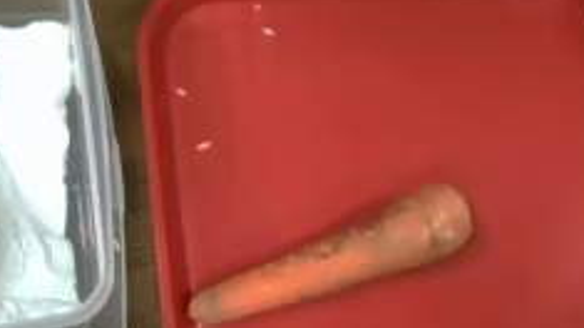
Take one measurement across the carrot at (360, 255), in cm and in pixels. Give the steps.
Actual span ~ 13.5 cm
Opposite edges: (218, 322), (468, 206)
Span in pixels = sqrt((468 - 218)**2 + (322 - 206)**2) = 276 px
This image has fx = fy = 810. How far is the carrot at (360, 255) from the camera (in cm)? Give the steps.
Depth = focal length * actual span / span in pixels = 810 * 13.5 / 276 = 39.6 cm
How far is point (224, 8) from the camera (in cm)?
45.7
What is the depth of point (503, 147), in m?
0.466
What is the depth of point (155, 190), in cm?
39.9
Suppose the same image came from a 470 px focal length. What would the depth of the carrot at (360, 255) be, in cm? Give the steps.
Depth = focal length * actual span / span in pixels = 470 * 13.5 / 276 = 23.0 cm
